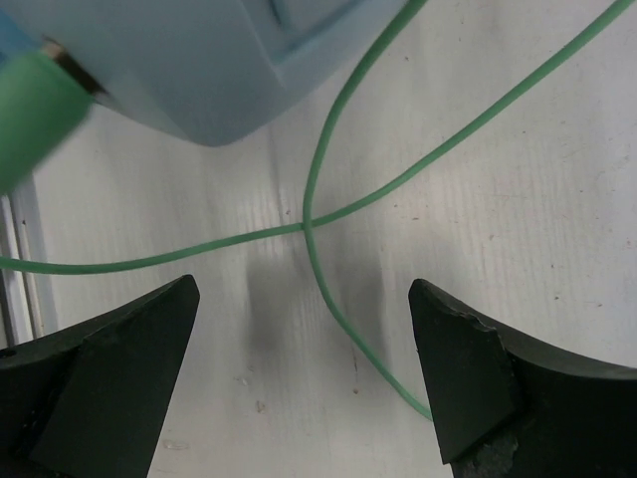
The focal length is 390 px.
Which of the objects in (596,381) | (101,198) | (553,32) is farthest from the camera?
(101,198)

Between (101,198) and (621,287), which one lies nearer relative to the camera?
(621,287)

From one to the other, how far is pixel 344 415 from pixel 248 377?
0.050m

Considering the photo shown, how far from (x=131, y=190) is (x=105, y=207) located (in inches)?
0.69

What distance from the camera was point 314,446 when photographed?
0.615 ft

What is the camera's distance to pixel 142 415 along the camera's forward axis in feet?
0.343

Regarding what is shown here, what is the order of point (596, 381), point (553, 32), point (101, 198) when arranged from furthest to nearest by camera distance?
point (101, 198)
point (553, 32)
point (596, 381)

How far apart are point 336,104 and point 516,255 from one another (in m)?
0.104

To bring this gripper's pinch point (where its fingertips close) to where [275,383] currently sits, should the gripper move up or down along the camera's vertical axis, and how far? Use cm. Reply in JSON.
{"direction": "down", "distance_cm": 5.1}

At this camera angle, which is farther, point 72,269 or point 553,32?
point 72,269

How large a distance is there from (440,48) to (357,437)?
0.593ft

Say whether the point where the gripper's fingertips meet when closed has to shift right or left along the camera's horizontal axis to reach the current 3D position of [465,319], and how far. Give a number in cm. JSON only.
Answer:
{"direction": "right", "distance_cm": 4.5}

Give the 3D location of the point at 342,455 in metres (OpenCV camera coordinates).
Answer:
(0.012, 0.101, 0.185)

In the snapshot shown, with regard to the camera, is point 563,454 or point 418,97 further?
point 418,97

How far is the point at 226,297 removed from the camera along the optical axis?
0.190 metres

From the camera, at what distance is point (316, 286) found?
0.599ft

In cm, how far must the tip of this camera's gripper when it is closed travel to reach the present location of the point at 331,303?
3.6

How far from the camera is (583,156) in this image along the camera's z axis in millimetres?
162

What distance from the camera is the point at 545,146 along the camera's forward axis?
16.4 centimetres

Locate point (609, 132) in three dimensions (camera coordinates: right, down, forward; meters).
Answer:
(0.121, -0.046, 0.160)

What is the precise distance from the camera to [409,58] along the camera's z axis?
170mm

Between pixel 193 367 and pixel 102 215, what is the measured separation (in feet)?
0.296

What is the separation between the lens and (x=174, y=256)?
192 mm

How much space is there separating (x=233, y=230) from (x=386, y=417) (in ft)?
0.374

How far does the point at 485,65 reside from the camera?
0.166 meters

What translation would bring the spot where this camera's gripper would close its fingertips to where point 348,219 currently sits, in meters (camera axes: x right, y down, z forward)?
(0.020, -0.028, 0.029)

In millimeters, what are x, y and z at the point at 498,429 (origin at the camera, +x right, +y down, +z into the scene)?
(38, 39, 81)
